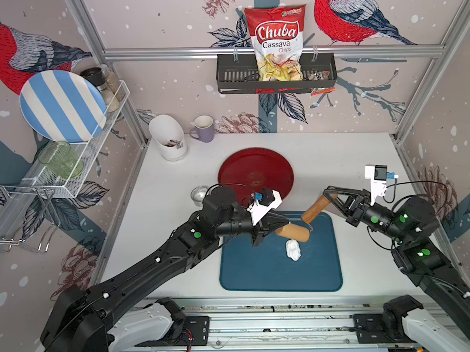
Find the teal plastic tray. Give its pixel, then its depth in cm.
(302, 252), 87.7 cm
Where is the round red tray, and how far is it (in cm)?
(246, 171), 111.2 cm
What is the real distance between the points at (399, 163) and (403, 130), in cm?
18.0
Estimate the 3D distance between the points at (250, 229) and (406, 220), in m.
0.334
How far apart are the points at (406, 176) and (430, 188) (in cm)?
10.0
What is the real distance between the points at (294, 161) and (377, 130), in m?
0.441
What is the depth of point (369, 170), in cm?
61.6
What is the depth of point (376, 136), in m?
1.240
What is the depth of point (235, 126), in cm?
125.0
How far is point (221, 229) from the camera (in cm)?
61.7
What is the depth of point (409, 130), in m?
1.212
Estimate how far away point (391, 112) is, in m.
1.216
